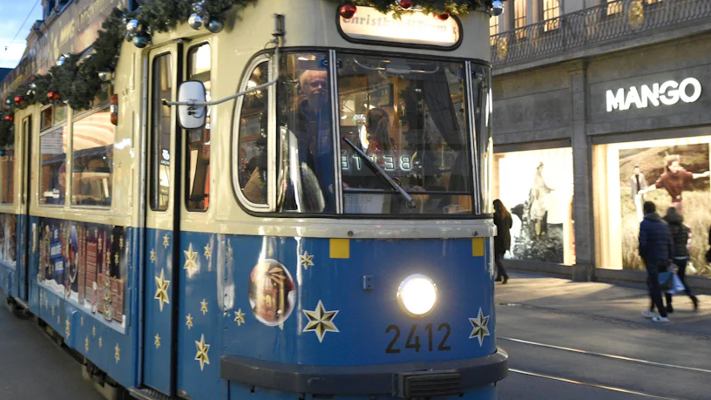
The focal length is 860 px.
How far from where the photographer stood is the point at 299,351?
4.62 meters

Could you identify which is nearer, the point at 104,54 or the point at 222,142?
the point at 222,142

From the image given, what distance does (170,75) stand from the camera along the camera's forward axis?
18.7ft

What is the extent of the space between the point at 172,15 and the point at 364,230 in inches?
77.5

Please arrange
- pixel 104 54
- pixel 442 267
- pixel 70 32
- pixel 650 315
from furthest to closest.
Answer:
pixel 650 315, pixel 70 32, pixel 104 54, pixel 442 267

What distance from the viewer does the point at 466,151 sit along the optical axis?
5011 millimetres

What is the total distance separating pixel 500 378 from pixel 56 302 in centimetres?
534

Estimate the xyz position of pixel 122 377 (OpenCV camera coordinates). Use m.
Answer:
(-1.66, 1.26, 6.17)

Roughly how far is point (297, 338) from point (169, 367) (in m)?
1.32

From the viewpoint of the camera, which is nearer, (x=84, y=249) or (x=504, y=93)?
(x=84, y=249)

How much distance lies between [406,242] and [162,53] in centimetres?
226

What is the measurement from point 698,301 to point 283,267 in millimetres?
11183

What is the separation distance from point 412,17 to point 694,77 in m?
12.1

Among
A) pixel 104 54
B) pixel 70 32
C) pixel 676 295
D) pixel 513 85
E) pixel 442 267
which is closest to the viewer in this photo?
pixel 442 267

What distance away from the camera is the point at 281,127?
4.73 m

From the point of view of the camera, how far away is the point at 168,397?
5.58 m

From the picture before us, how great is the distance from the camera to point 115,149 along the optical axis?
21.4 ft

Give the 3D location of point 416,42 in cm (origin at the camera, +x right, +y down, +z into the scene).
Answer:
(36, -91, 491)

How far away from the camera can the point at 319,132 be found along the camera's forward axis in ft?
15.3

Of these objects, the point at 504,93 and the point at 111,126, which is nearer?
the point at 111,126

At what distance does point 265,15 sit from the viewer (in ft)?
16.0

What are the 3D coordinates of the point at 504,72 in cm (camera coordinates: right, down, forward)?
(348, -298, 1987)

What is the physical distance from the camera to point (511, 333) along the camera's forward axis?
428 inches
